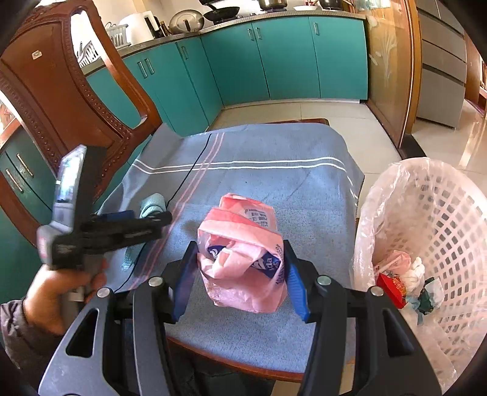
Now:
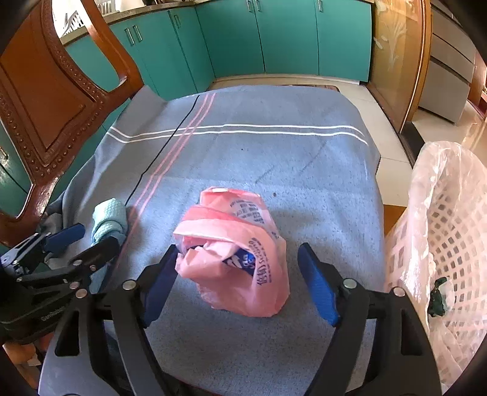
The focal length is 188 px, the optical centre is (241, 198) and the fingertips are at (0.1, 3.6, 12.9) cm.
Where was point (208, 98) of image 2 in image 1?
[218, 137]
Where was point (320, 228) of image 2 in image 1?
[300, 237]
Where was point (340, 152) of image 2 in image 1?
[320, 180]
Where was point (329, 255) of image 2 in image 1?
[306, 255]
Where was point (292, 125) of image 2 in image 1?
[284, 160]
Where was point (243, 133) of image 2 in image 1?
[247, 168]
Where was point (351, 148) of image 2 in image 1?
[329, 175]
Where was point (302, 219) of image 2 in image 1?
[287, 231]
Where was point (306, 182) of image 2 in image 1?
[291, 205]
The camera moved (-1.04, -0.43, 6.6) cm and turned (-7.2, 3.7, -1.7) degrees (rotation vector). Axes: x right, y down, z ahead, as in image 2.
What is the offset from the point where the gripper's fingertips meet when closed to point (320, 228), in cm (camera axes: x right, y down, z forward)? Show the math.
Match in image 1: (300, 237)
Lens distortion: small
Without the rotation = (300, 237) rotated by (7.2, -3.7, 1.7) degrees = (285, 214)
Shift in x = 285 - 320 = -35 px
Pixels from centre = 285 - 241 = 44 px
Depth = (focal length * move right - pixels from centre * move ahead) / shift = (188 * (-1.04) - 44 * 6.6) / (-35) = (-195.52 - 290.4) / (-35) = -485.92 / (-35) = 13.9 cm
Right of the camera: about 6.3 cm
Down from the camera: about 2.5 cm
From the fingertips = (right, down, depth) - fingertips = (6.3, 2.5, 13.9) - (0.1, 3.6, 12.9) = (6.2, -1.1, 1.0) cm
Between the fingers? no
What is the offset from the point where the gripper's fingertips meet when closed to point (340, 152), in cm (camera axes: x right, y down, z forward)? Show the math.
Match in image 1: (320, 180)
Lens distortion: too large to triangulate
Depth: about 16.6 cm
Right of the camera: about 9.9 cm
Down from the camera: about -4.5 cm
From the fingertips = (right, down, depth) - fingertips = (9.9, -4.5, 16.6) - (0.1, 3.6, 12.9) = (9.8, -8.1, 3.7) cm
Between the fingers? no
